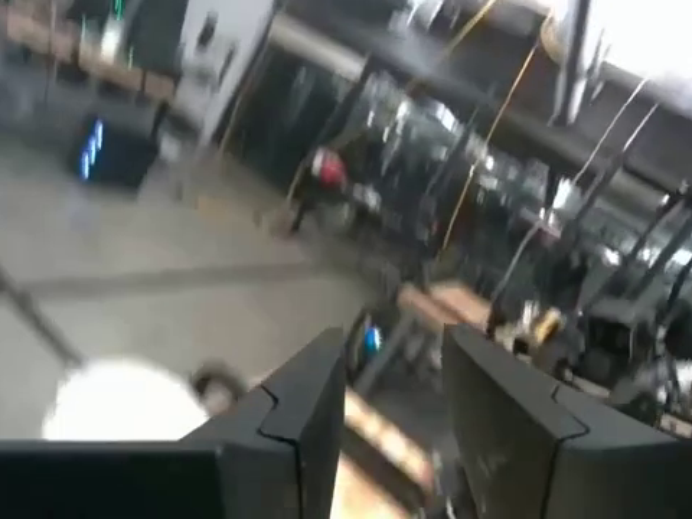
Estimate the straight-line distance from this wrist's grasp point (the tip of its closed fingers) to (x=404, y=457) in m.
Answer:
0.834

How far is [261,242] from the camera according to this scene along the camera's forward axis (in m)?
4.261

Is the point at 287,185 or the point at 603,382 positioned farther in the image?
the point at 287,185

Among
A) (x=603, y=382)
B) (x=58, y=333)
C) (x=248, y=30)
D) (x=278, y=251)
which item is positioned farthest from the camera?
(x=248, y=30)

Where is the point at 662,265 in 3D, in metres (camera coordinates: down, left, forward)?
(0.025, -1.227, 1.768)

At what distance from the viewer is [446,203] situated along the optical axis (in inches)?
186.88

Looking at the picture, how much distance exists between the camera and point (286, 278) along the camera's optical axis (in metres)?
3.855

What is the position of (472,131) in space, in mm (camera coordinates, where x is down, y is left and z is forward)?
(-1254, -1241, 4566)

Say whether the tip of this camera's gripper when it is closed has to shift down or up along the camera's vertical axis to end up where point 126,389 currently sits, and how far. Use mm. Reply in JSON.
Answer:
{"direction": "down", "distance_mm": 76}

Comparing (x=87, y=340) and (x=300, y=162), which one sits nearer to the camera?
(x=87, y=340)

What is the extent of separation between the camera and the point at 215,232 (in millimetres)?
3897

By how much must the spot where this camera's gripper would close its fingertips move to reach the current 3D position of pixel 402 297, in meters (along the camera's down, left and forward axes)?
(0.147, -0.238, 1.937)

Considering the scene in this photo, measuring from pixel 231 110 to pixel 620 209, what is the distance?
413.9 centimetres

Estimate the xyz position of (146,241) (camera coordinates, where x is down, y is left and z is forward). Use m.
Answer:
(-0.119, 1.319, 3.111)

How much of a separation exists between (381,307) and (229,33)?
3387mm

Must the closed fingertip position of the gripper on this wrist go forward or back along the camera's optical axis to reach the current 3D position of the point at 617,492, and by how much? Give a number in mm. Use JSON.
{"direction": "back", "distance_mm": 63}

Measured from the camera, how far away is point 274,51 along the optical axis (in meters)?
5.060

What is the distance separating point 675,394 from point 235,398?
0.571 m

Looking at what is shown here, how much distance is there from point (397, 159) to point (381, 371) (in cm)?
309.7

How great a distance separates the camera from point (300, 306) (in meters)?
3.507

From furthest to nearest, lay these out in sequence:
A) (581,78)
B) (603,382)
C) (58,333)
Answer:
(581,78), (58,333), (603,382)

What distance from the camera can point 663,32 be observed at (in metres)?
3.053

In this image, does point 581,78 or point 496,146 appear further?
point 496,146

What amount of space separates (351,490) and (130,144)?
129.33 inches

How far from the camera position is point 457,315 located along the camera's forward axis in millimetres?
2120

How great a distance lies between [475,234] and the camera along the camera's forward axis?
15.403 feet

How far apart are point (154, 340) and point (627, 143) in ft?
14.065
